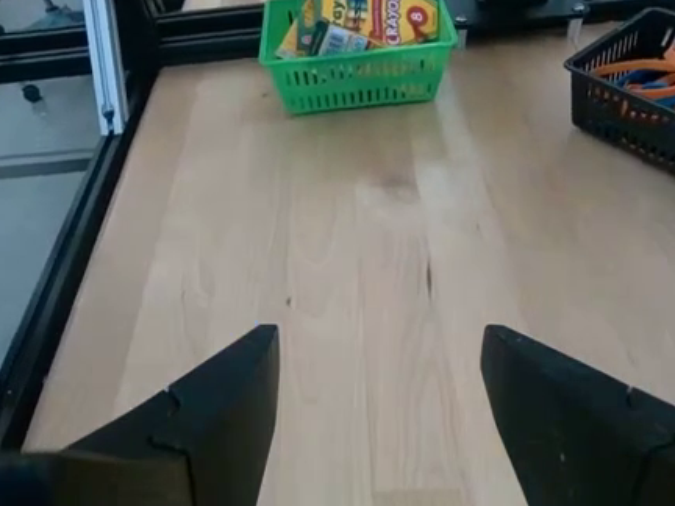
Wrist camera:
What's the z-distance of the green basket at [358, 80] from the camera, in centimetres? About 40.8 cm.
Find the depth of the spot at [660, 342]. Report lengths in centimetres. About 27.3 cm.
What's the camera depth reading for the spot at [528, 266], in centimetres? About 31.4 cm.
Could you estimate how far the spot at [374, 130] is from the camera, in centimetres? About 41.5 cm.
Tell me if the spot at [428, 288] is farther away than the spot at [564, 374]. (Y/N) Y.
